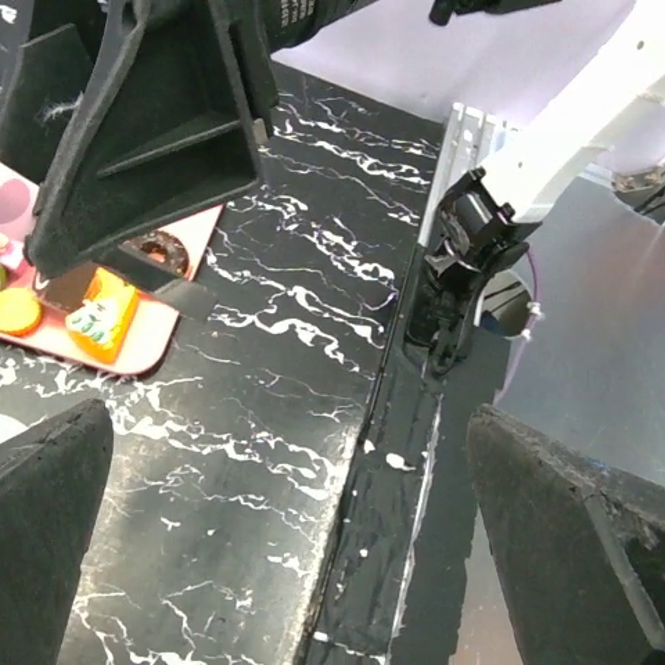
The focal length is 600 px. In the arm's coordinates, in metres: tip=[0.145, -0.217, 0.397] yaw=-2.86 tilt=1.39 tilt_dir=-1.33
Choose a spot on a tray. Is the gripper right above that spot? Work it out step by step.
Tray: pixel (137, 348)
Spot straight below the gripper: (188, 590)
Gap right in the image: about -0.065 m
Gap up in the image: about 0.208 m
Image right, in the arm's axes = (cos(yaw), sin(yaw)) = (cos(-2.86), sin(-2.86)) = (-0.961, -0.278)
Image up, in the arm's axes = (-sin(yaw), cos(yaw)) = (0.278, -0.961)
Move = gap right * image right + gap up * image up = -0.065 * (-0.961, -0.278) + 0.208 * (0.278, -0.961) = (0.120, -0.182) m
Target = tip + move = (0.145, -0.217) + (0.120, -0.182) = (0.265, -0.399) m
Length of the move = sqrt(0.120^2 + (-0.182)^2) = 0.218 m
Lined up (within 0.02 m)? 0.218 >= 0.02, so no
